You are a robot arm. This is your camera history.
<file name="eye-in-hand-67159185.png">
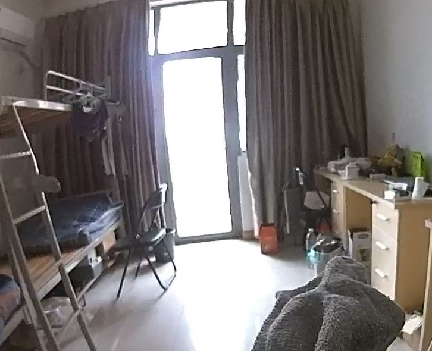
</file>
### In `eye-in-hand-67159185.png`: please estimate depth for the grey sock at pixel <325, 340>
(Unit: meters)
0.10 m

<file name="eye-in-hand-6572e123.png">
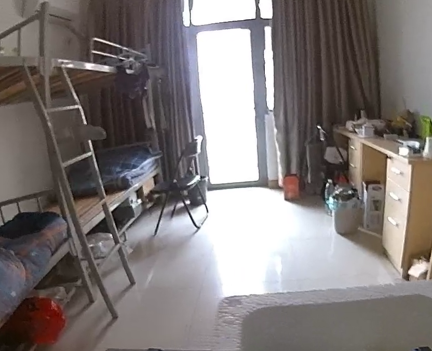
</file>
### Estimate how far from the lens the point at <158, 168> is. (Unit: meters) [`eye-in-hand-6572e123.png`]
3.34 m

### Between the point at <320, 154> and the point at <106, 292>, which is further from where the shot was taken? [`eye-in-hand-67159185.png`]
the point at <320, 154>

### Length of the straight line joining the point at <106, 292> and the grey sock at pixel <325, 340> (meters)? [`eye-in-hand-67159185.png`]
2.84 m

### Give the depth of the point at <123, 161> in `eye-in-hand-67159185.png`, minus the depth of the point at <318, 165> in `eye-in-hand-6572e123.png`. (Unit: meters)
0.46 m

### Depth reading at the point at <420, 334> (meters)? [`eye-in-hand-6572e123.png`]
0.17 m

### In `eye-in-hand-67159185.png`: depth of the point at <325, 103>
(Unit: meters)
3.39 m

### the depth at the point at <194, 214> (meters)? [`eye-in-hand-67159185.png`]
3.70 m

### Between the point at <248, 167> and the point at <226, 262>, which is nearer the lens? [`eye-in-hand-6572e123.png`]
the point at <226, 262>

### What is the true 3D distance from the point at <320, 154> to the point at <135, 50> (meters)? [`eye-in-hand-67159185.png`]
2.09 m

